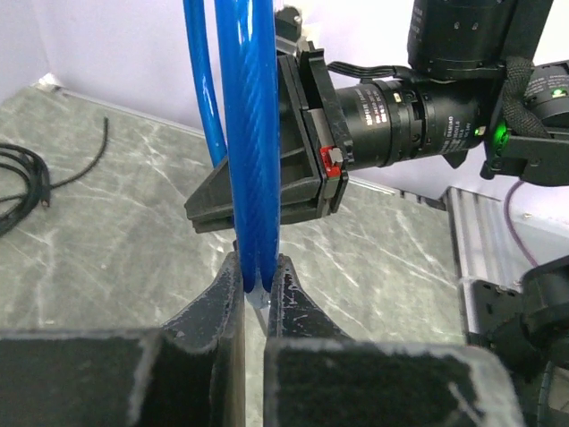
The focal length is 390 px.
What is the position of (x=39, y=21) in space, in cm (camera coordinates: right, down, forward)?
(-37.8, -29.7, 58.8)

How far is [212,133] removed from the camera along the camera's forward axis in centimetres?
25.3

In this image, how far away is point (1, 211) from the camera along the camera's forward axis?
447 mm

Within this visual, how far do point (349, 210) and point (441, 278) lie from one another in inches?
6.22

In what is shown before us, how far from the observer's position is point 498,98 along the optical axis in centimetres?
24.3

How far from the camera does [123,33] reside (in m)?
0.577

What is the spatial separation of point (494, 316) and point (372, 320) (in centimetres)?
16.5

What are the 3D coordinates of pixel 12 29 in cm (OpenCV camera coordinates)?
(-39.3, -26.6, 55.1)

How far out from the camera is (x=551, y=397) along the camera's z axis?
44.1 centimetres

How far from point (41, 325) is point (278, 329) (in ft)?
1.288

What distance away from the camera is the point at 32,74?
2.015 feet

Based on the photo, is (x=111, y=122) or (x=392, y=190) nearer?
(x=111, y=122)

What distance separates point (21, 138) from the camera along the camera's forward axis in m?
0.530

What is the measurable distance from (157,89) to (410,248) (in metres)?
0.472

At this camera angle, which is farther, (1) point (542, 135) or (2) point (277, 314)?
(1) point (542, 135)

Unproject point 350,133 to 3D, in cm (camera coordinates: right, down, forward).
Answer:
(4.1, -5.0, 24.2)

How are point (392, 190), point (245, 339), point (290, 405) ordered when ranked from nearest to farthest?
point (290, 405), point (245, 339), point (392, 190)

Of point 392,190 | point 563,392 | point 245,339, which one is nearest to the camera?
point 245,339

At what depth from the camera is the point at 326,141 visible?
230mm

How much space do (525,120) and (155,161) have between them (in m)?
0.466

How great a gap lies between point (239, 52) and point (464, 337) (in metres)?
0.495

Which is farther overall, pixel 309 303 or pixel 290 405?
pixel 309 303

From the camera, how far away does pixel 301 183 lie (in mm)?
221
